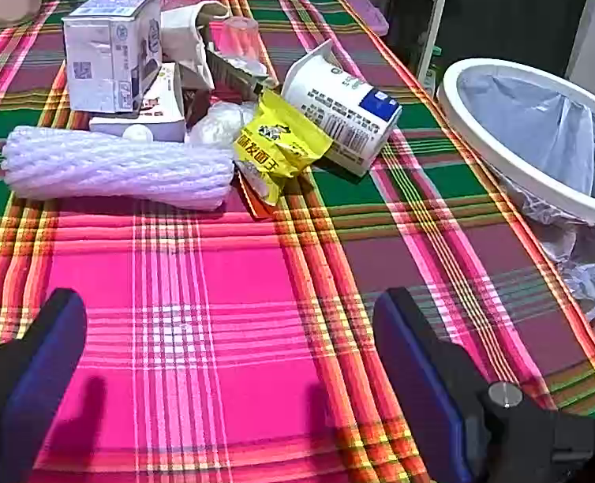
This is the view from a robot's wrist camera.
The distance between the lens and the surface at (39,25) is 14.8 in.
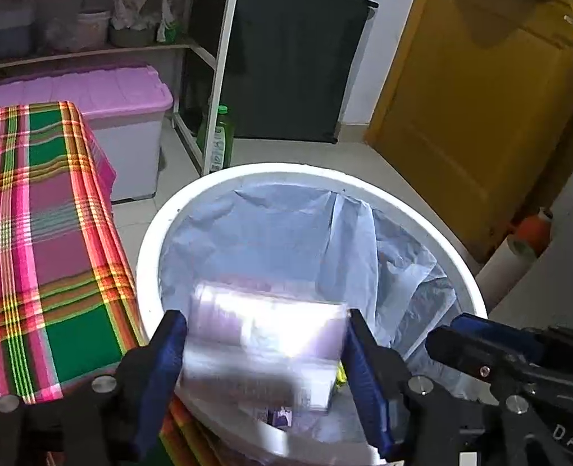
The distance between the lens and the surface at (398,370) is 3.4 in.
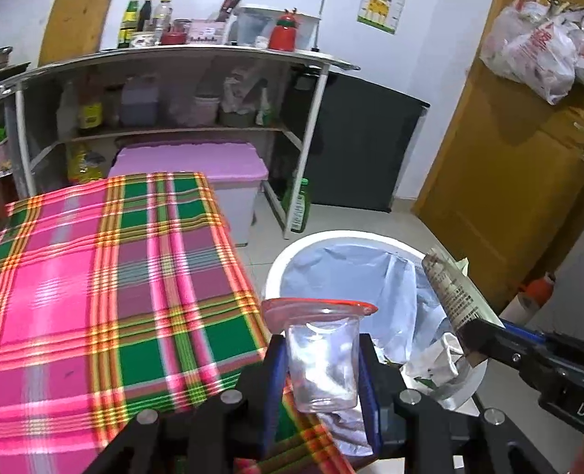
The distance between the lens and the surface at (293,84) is 44.6 in.
